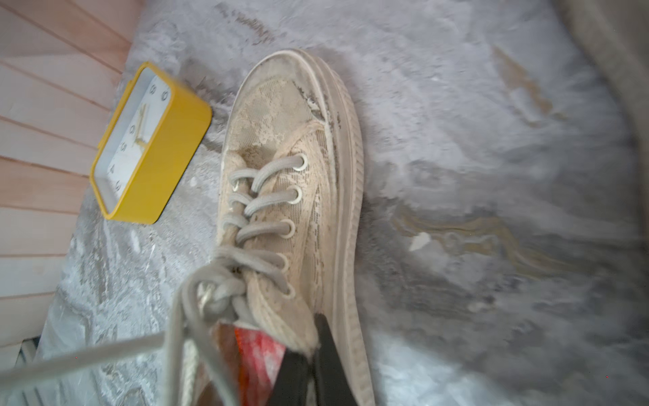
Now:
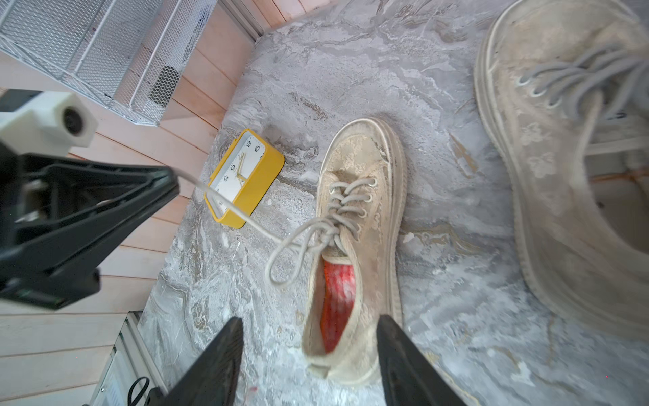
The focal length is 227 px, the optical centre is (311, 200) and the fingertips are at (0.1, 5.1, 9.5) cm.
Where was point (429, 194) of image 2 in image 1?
[456, 161]
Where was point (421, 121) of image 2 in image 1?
[434, 28]
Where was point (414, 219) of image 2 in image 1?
[429, 208]
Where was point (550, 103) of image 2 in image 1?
out of view
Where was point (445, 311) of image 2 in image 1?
[496, 382]
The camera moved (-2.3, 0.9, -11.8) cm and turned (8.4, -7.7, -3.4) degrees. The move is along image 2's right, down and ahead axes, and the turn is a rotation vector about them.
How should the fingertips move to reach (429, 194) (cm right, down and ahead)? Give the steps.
Match in image 1: (456, 161)
Lens distortion: small
With the camera's turn undone = (456, 161) rotated by (-8.4, 7.7, 3.4) degrees = (502, 203)
Disparity in x = 502 - 429 = 73 px
Pixels from centre = 502 - 311 = 191 px
Depth = (focal length * move right - pixels from centre * move ahead) / disparity = (227 * (-2.3) - 191 * (-11.8)) / 73 = (-522.1 - (-2253.8)) / 73 = 1731.7 / 73 = 23.7 cm
Right of the camera = (x - centre x) * depth / focal length = (429 - 311) * 23.7 / 227 = 12.3 cm
Down from the camera = (y - centre y) * depth / focal length = (194 - 200) * 23.7 / 227 = -0.6 cm
Offset = (right, down, depth) - fingertips = (12.3, -0.6, 23.7) - (0.1, 5.1, 9.5) = (12.2, -5.7, 14.2) cm
Between the fingers? no
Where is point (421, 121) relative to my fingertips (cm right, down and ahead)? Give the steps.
Match in image 1: (434, 28)
Lens distortion: small
With the camera's turn undone = (434, 28) rotated by (-8.4, 7.7, 3.4) degrees = (472, 72)
Disparity in x = 472 - 421 = 51 px
Pixels from centre = 472 - 311 = 161 px
Depth = (focal length * move right - pixels from centre * move ahead) / disparity = (227 * (-2.3) - 161 * (-11.8)) / 51 = (-522.1 - (-1899.8)) / 51 = 1377.7 / 51 = 27.0 cm
Right of the camera ≈ 13.1 cm
Down from the camera ≈ -8.7 cm
Offset = (right, down, depth) - fingertips = (13.1, -8.7, 27.0) - (0.1, 5.1, 9.5) = (13.0, -13.8, 17.5) cm
Between the fingers? no
